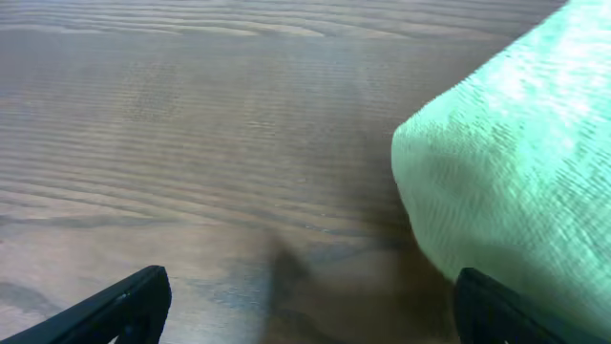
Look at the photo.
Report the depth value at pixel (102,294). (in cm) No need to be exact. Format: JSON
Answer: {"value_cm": 7}
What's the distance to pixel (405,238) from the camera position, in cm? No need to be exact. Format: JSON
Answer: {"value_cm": 18}
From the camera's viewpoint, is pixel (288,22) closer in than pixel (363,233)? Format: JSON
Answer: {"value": false}
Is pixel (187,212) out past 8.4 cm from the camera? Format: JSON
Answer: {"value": true}
